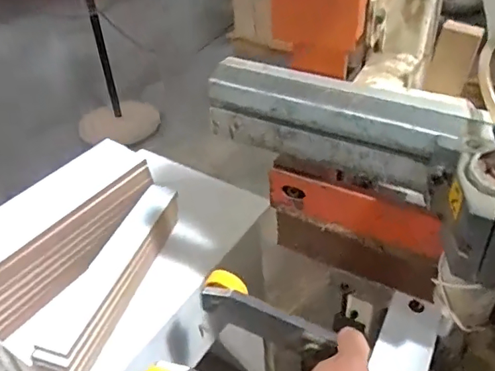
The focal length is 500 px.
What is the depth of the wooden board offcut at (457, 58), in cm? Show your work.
Edge pixels: (465, 23), (439, 93)
Actual size: about 5.7 cm
Apparent size = sqrt((465 - 439)^2 + (93 - 23)^2) = 75 px
Depth = focal length * actual size / apparent size = 500 * 5.7 / 75 = 38.0 cm
